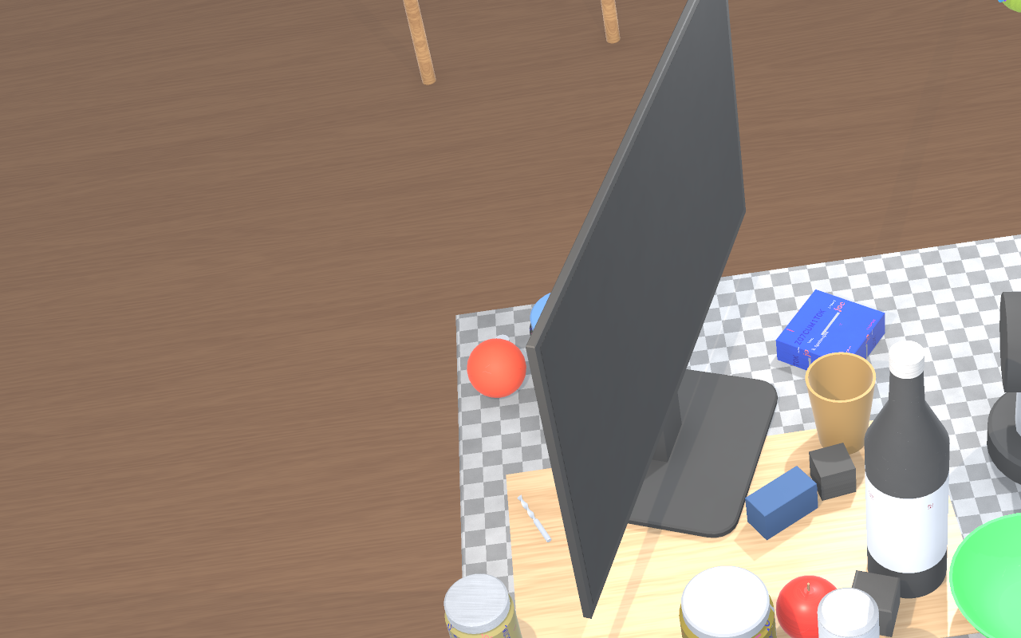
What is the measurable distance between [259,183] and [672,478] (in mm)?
1713

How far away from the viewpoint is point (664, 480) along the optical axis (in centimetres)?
182.6

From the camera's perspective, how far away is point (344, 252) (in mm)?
3164

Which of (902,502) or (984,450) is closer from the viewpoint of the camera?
(902,502)

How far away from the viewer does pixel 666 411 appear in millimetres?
1772

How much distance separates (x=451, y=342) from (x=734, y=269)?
497 millimetres

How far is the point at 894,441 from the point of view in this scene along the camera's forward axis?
61.08 inches

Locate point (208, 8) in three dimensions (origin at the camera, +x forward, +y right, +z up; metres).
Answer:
(3.832, -0.664, 0.683)

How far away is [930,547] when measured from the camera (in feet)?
5.37

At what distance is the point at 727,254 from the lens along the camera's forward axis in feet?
6.35

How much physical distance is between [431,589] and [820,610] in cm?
112.6

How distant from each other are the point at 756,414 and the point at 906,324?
0.708 ft

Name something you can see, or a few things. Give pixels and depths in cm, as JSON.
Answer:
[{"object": "box", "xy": [829, 330], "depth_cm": 191.4}, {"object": "jar", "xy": [480, 608], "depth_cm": 157.2}]

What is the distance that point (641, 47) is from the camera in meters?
3.47

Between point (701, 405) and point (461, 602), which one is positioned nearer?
point (461, 602)

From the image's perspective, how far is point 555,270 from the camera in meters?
3.04

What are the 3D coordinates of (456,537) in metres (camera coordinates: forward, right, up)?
(2.642, -0.082, -0.332)

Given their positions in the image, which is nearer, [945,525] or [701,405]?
[945,525]
